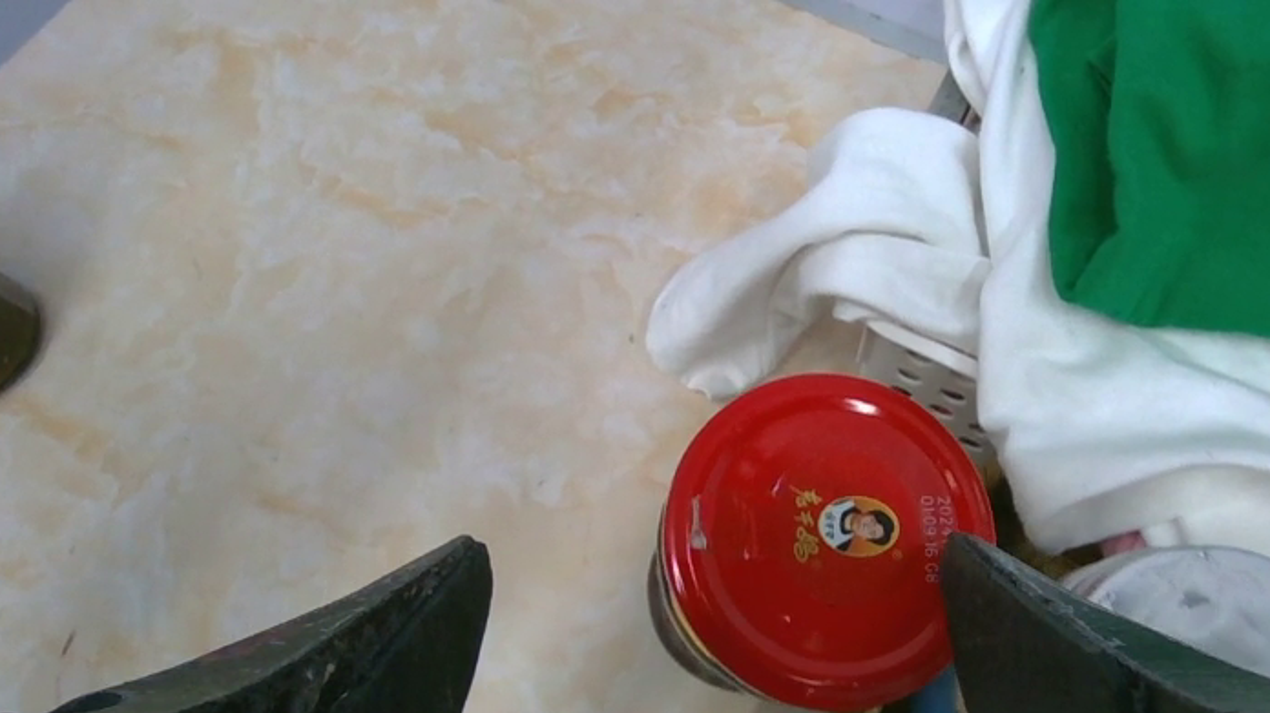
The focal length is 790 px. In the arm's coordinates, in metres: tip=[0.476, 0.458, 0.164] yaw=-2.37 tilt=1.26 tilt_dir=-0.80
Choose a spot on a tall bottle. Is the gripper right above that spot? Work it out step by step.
Tall bottle: at (2, 320)
Spot straight below the gripper: (715, 551)
Offset right in the picture ≈ -0.274 m
Offset up in the picture ≈ 0.119 m
Picture right, in the arm's axes = (cos(yaw), sin(yaw)) = (cos(-2.37), sin(-2.37)) = (-0.717, -0.697)
Picture up, in the arm's axes = (-sin(yaw), cos(yaw)) = (0.697, -0.717)
Move = offset right × picture right + offset up × picture up = -0.274 × (-0.717, -0.697) + 0.119 × (0.697, -0.717) = (0.279, 0.106) m
Target = tip + move = (0.476, 0.458) + (0.279, 0.106) = (0.755, 0.564) m
Distance to move = √(0.279² + 0.106²) = 0.298 m
Lined up (within 0.02 m)? 0.298 ≥ 0.02, so no
